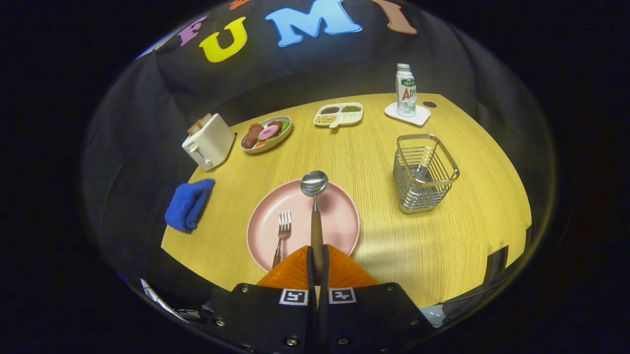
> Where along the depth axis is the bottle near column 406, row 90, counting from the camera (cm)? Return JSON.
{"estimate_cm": 32.7}
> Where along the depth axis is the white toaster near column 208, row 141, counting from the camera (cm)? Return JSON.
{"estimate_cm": 42.8}
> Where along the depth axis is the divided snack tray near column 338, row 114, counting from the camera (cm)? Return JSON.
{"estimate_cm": 47.8}
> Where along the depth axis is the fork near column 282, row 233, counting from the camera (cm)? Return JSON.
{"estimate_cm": 26.0}
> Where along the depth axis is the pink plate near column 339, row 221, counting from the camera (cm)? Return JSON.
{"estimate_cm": 25.0}
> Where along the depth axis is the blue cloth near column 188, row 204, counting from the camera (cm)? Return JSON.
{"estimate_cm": 32.6}
